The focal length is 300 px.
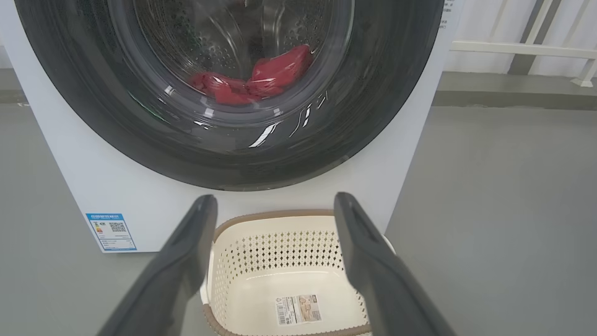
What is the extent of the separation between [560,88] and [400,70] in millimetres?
1643

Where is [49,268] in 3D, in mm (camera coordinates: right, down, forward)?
(-545, 219, 601)

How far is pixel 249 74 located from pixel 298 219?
0.288 meters

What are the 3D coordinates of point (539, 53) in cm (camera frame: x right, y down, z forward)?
(117.3, -55.9, 153.0)

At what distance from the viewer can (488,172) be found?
1.025 meters

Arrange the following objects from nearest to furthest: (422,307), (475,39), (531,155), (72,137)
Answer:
(422,307) < (72,137) < (531,155) < (475,39)

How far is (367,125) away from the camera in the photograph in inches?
17.46

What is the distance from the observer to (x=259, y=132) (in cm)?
46.4

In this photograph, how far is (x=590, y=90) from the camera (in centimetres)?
152.4

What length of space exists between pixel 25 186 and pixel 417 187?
3.802ft

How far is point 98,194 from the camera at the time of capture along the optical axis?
0.518m

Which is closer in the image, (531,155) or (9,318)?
(9,318)

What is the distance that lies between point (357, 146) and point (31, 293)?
698mm

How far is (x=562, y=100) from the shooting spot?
1.489 metres

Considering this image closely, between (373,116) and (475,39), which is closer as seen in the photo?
(373,116)

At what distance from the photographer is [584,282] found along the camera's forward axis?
68.9 cm

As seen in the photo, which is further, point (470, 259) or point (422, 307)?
point (470, 259)

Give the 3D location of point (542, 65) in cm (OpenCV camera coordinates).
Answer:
(130.1, -54.9, 167.6)

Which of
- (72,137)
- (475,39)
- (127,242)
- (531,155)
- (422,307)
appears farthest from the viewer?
(475,39)

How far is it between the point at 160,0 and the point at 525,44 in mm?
1720

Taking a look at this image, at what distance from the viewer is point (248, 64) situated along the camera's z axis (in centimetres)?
52.4

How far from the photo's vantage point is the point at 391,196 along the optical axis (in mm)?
604

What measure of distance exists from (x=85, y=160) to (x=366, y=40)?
475 mm
